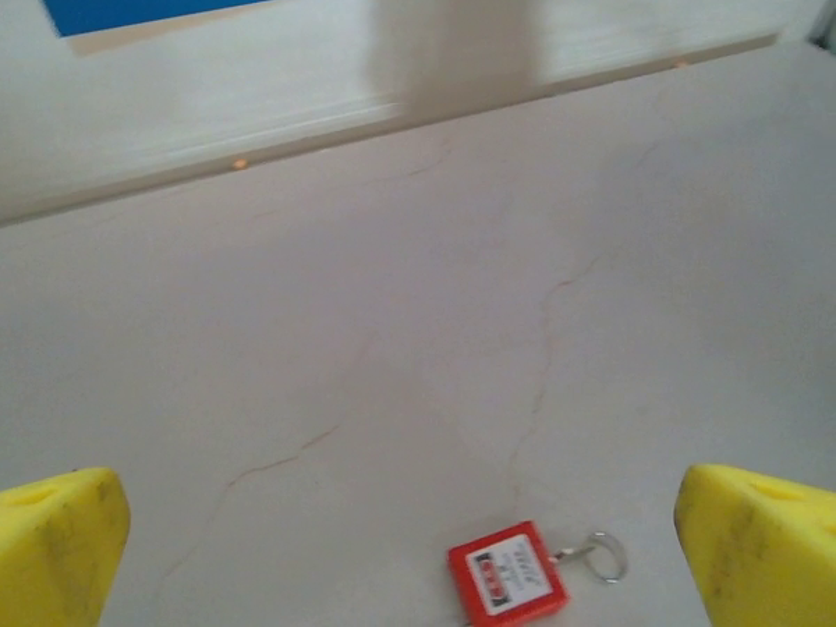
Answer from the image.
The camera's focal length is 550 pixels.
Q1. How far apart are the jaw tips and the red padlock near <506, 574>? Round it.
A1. 8 in

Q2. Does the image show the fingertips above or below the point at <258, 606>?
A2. above

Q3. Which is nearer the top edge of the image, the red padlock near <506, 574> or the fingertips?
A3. the fingertips

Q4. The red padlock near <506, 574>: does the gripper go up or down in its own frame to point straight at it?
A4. down

